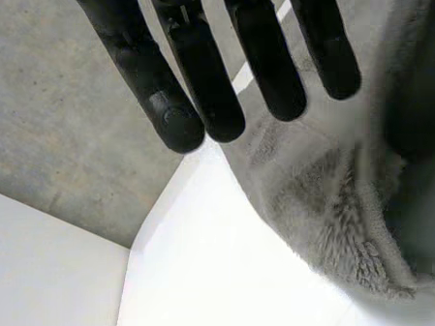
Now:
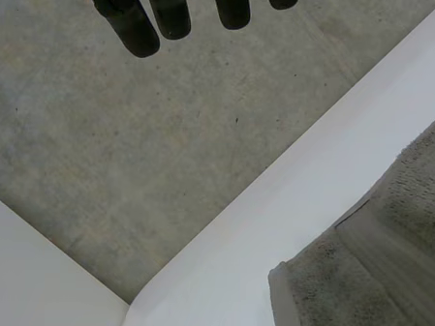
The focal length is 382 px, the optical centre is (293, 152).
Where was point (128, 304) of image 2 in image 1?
[128, 248]
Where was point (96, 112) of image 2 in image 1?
[30, 57]
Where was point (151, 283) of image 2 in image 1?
[146, 223]
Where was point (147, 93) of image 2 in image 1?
[81, 24]
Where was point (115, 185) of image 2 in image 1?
[78, 132]
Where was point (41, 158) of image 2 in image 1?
out of view
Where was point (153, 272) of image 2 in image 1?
[145, 212]
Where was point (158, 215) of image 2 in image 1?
[133, 154]
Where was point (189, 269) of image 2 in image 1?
[178, 194]
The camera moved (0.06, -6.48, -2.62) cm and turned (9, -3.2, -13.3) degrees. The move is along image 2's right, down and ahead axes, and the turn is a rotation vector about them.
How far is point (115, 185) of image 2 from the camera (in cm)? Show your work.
Same point in image 1: (78, 132)
Lens distortion: small
With the camera's turn undone = (78, 132) rotated by (-9, 3.2, 13.3) degrees = (109, 146)
Shift in y = 146 − 185 = -39 px
Pixels from centre = 146 − 152 = -6 px
Depth = (focal length × move down − pixels from centre × move ahead) ÷ shift = (382 × (-6.48) − (-6) × (-2.62)) ÷ (-39) = (-2475.36 − 15.72) ÷ (-39) = -2491.08 ÷ (-39) = 63.9 cm
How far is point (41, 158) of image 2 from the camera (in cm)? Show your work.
Same point in image 1: out of view, so can't triangulate
Depth ≈ 60.0 cm
